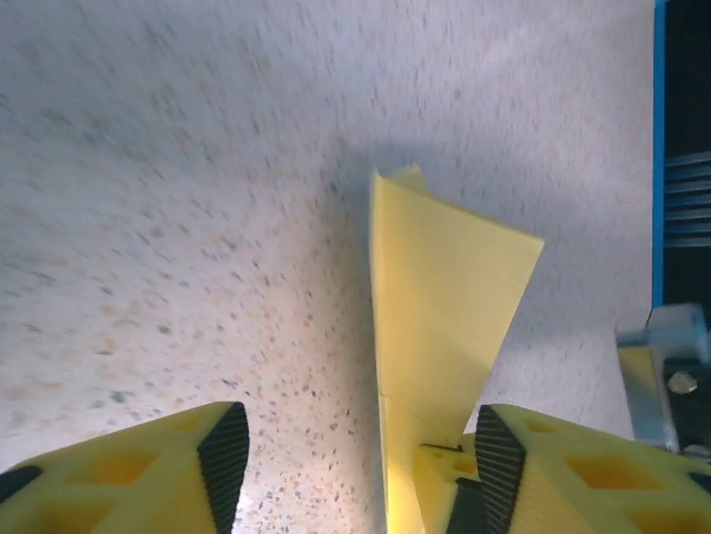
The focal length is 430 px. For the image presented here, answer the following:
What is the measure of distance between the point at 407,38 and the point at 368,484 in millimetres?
240

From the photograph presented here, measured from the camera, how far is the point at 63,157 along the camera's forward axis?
13.6 cm

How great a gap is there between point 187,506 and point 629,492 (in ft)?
0.21

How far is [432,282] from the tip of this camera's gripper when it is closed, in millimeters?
94

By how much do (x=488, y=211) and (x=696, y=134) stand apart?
440 mm

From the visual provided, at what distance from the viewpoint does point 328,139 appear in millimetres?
204

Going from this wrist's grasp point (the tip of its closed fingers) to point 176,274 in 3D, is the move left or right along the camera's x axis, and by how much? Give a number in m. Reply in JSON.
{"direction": "left", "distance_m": 0.067}

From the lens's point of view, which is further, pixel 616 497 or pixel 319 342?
pixel 319 342

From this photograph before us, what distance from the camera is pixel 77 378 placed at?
0.452 ft

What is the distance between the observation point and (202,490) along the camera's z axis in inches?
2.90

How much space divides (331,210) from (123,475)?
0.492 feet

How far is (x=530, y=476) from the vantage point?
69 mm

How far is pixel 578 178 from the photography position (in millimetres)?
385

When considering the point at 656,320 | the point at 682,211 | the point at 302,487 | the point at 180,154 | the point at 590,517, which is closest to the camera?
the point at 590,517

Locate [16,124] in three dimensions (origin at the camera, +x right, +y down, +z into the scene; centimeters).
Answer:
(-10.2, -4.3, 12.8)

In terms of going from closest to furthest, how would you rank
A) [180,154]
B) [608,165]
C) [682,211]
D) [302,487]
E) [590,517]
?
1. [590,517]
2. [180,154]
3. [302,487]
4. [608,165]
5. [682,211]

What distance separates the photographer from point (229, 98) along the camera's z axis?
17.2 centimetres

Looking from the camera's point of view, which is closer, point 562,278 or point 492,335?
point 492,335

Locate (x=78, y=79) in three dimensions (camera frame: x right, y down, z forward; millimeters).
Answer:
(-90, -61, 139)

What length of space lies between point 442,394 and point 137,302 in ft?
0.41

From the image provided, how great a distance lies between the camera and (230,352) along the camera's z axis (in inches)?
6.77

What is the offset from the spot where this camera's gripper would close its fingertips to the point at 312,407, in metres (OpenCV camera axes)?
(-0.021, 0.030, 0.104)

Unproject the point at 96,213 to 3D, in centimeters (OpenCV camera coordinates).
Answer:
(-8.6, -1.8, 14.2)

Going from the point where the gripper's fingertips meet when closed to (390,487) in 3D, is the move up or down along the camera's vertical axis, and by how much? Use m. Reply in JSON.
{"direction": "down", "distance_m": 0.068}

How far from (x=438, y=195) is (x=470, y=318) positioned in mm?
102

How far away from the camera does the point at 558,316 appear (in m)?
0.36
